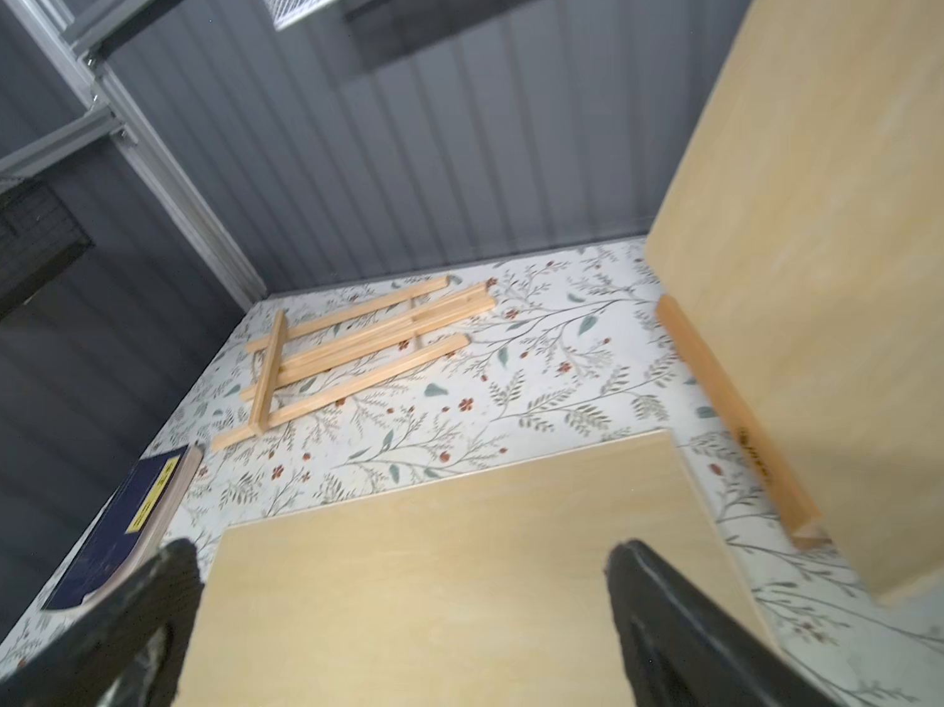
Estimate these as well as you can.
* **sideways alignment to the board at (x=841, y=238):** right by 237 millimetres
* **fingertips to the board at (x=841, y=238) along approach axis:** 167 millimetres
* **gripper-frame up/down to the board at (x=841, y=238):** up by 23 millimetres
